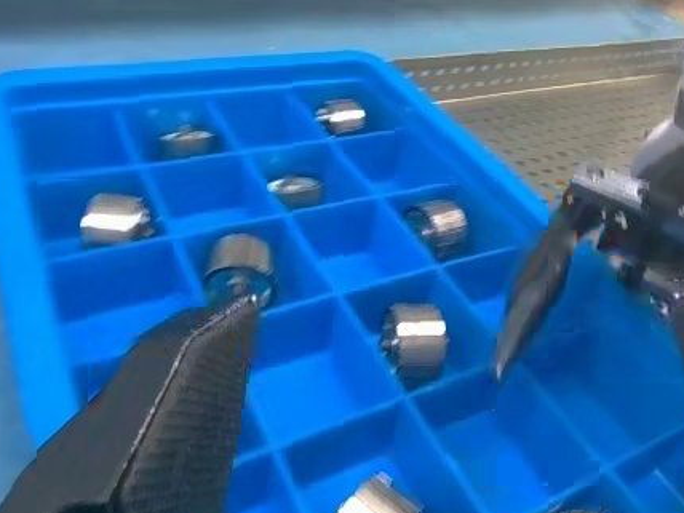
Operator: In this picture, how far from the camera is point (355,218), in cm?
Robot: 32.3
Operator: In this picture, how far from the camera is point (401,318), in cm?
Robot: 26.0
Operator: In this picture, how far from the camera is point (11,189), in cm?
Robot: 26.5
